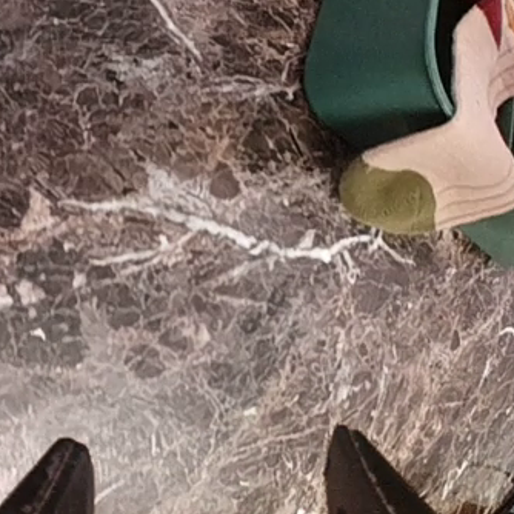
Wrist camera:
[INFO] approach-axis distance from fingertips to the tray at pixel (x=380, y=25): 16.2 cm.
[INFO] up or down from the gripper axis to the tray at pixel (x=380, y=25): Up.
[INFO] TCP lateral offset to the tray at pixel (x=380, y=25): Right: 7.8 cm.
